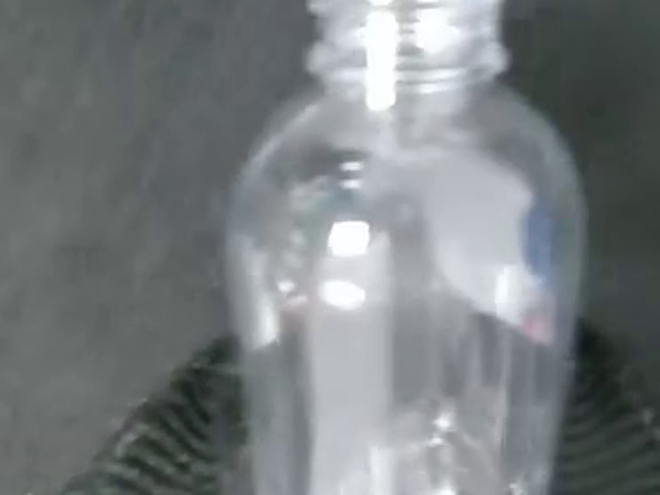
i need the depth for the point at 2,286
Close to 6 inches.
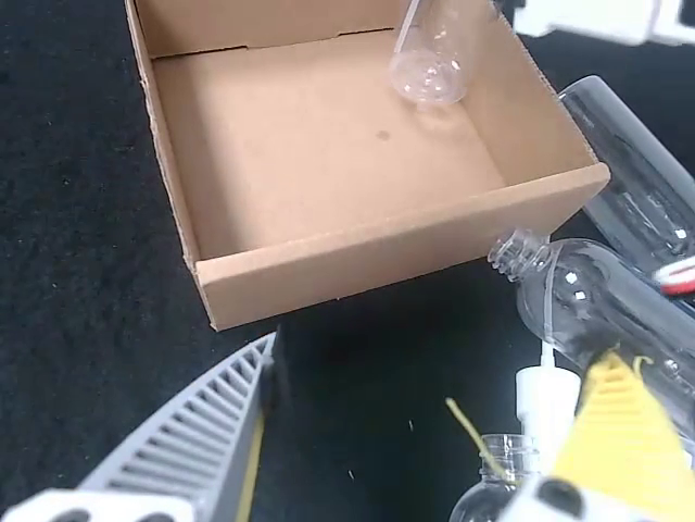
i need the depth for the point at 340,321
Close to 8 inches.
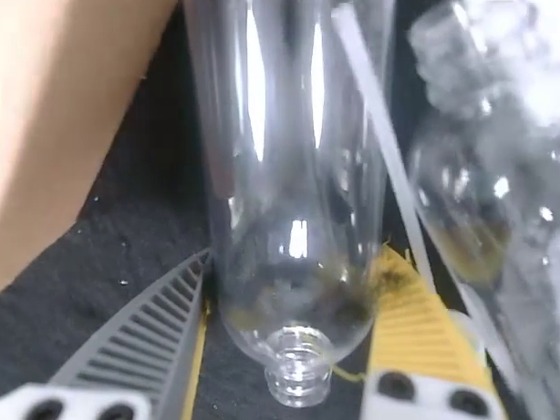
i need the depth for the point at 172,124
Close to 5 inches.
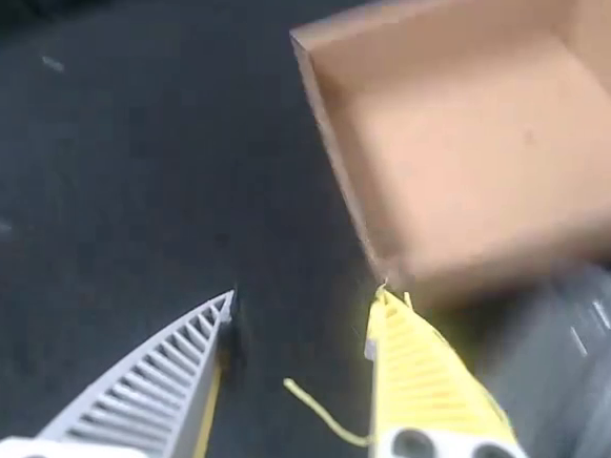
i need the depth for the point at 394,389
Close to 4 inches.
